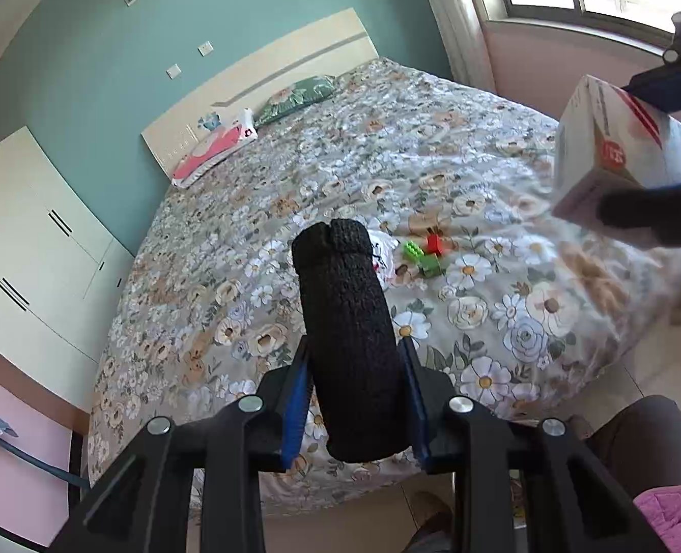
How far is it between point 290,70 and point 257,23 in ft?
1.481

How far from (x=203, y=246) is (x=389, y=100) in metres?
0.992

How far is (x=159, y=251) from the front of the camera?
1.307 meters

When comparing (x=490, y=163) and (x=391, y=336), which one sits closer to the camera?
(x=391, y=336)

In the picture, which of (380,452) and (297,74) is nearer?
(380,452)

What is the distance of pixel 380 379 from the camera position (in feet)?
0.308

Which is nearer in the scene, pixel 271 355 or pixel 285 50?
pixel 271 355

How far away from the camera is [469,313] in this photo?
449 mm

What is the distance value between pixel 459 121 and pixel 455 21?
1.288 m

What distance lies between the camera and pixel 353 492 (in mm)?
524

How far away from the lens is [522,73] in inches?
51.65

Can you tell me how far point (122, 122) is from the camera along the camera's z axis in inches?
68.32

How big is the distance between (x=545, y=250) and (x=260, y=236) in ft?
2.455

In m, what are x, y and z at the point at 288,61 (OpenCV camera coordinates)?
(-0.380, -1.461, 1.739)

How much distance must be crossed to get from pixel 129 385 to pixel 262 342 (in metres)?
0.546

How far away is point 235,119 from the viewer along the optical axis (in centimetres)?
179.8

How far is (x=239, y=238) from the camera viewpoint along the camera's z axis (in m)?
0.955

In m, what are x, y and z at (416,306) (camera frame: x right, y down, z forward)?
(0.127, 0.051, 0.510)

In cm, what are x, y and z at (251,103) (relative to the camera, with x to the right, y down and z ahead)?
(-63.9, -119.4, 186.7)

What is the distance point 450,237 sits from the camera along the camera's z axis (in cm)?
57.5

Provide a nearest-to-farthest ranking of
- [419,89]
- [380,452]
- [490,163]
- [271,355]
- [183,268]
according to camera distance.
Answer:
[380,452] → [271,355] → [490,163] → [183,268] → [419,89]

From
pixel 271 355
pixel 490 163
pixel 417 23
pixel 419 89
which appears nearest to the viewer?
pixel 271 355

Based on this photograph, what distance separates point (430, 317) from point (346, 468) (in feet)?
0.919
